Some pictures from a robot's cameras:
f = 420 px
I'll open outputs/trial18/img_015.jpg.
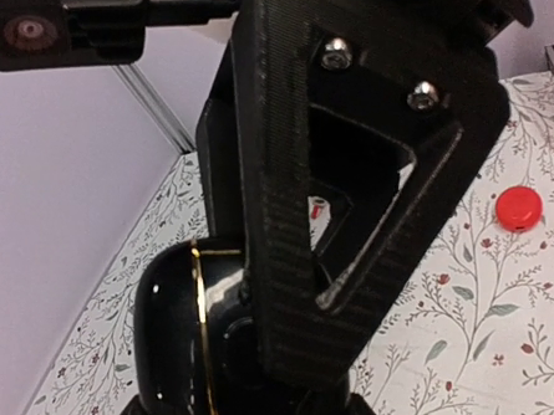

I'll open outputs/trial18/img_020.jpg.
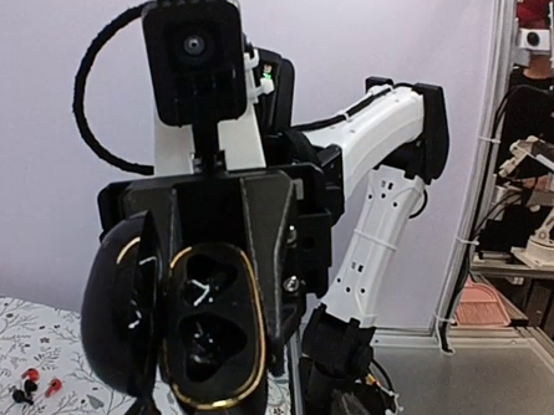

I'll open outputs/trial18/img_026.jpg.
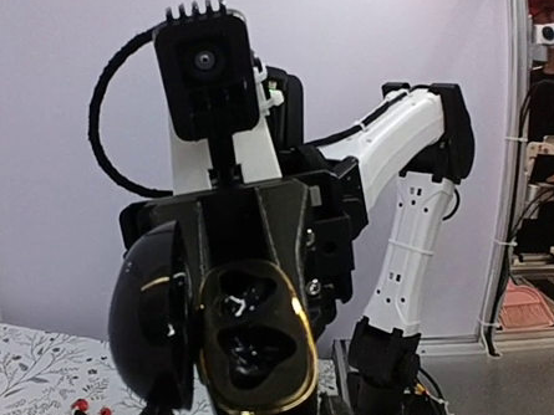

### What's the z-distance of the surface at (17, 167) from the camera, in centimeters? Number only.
71

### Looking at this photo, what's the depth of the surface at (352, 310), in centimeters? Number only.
75

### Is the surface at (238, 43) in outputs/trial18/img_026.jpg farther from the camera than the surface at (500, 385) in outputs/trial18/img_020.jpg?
No

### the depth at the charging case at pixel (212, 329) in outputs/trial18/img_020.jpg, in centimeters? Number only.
9

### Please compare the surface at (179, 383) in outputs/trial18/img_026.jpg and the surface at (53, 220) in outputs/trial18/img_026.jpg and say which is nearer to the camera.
surface at (179, 383) in outputs/trial18/img_026.jpg

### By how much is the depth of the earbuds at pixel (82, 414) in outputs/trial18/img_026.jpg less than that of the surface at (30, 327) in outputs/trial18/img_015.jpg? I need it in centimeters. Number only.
9

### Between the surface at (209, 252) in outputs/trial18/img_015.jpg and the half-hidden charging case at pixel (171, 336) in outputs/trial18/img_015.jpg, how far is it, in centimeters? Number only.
2

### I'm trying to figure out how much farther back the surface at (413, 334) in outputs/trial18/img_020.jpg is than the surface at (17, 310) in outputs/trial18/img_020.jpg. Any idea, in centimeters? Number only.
12

